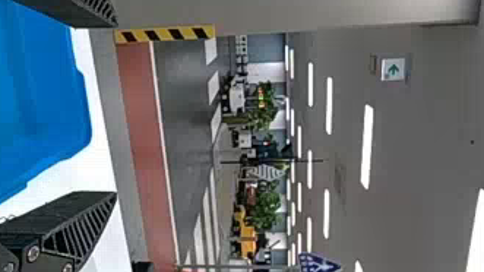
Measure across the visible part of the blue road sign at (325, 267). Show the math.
True size ~ 45.6 cm
Edges: (300, 267), (339, 267)
Size in the image = 339 - 300 = 39 px
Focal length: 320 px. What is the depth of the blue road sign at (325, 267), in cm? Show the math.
Distance = focal length * true size / size in the image = 320 * 45.6 / 39 = 374.2 cm
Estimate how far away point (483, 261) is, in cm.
225.0
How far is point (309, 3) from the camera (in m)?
2.29
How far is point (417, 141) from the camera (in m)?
3.16
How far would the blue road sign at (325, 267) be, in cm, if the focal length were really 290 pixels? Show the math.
Distance = focal length * true size / size in the image = 290 * 45.6 / 39 = 339.1 cm
